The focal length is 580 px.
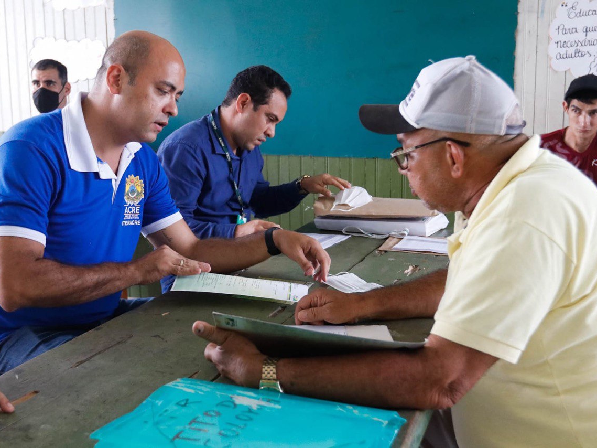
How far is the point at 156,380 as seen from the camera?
3.82 ft

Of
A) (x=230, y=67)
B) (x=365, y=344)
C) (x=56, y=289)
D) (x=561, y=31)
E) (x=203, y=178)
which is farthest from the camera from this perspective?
(x=230, y=67)

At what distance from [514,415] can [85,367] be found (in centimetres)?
88

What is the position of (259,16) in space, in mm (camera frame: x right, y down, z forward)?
(-297, -1567, 4414)

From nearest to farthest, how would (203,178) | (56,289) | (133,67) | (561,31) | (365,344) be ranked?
1. (365,344)
2. (56,289)
3. (133,67)
4. (203,178)
5. (561,31)

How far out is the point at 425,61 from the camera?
401 cm

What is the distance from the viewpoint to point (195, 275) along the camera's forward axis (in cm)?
177

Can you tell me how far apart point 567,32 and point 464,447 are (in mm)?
3234

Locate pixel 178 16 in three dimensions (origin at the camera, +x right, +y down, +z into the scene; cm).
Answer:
(-96, -167, 468)

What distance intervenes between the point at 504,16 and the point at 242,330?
3.41 metres

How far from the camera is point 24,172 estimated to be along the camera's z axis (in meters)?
1.60

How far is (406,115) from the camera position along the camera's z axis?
1256mm

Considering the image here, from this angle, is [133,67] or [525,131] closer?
[133,67]

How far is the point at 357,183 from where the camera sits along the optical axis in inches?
169

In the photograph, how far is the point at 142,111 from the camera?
1.86 metres

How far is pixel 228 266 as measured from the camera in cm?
205

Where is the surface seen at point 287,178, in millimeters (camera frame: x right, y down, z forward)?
(-85, -356, 4527)

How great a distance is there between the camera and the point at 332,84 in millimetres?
4266

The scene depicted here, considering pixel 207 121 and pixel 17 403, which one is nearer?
pixel 17 403

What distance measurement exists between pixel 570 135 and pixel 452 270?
8.82 feet

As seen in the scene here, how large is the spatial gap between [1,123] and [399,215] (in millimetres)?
4371

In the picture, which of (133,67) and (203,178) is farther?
(203,178)

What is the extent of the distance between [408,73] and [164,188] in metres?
2.43
